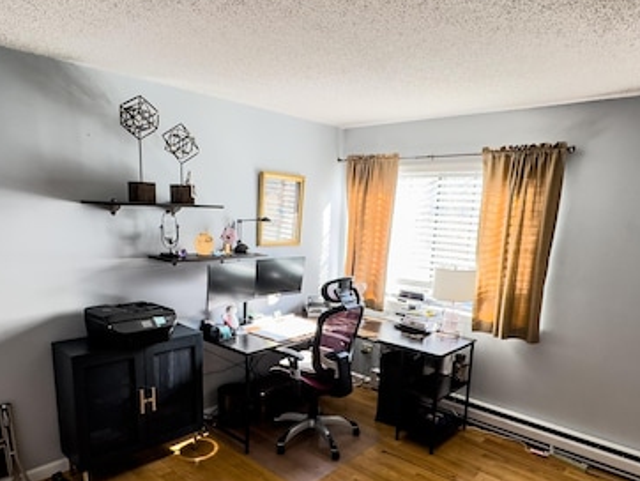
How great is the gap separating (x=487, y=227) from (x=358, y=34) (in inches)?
70.9

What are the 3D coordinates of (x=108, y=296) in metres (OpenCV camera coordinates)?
(-1.30, 0.36, 2.73)

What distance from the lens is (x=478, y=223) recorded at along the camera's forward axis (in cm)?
342

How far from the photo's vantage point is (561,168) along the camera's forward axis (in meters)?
3.00

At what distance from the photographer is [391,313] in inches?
156

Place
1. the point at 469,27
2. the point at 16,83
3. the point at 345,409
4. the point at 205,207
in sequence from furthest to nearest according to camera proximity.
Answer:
the point at 345,409 → the point at 205,207 → the point at 16,83 → the point at 469,27

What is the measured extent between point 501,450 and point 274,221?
7.91 feet

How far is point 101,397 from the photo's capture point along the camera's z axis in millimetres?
2394

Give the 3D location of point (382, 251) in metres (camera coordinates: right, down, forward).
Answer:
(0.54, 0.14, 3.94)

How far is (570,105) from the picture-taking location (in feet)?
9.95

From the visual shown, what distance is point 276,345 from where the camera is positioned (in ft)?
9.65

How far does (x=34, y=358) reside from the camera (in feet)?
7.97

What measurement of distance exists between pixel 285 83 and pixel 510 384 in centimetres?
257

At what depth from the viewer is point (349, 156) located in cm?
423

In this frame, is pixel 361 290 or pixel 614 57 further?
pixel 361 290

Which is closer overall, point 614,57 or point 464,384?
point 614,57

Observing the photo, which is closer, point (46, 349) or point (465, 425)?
point (46, 349)

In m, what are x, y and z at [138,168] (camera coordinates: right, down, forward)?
(-1.12, -0.41, 2.87)

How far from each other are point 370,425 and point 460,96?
92.9 inches

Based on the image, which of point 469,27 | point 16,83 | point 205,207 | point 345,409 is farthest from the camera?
point 345,409

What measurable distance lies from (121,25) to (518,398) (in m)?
3.26

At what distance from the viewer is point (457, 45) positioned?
2.12 m

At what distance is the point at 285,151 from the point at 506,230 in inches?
70.9
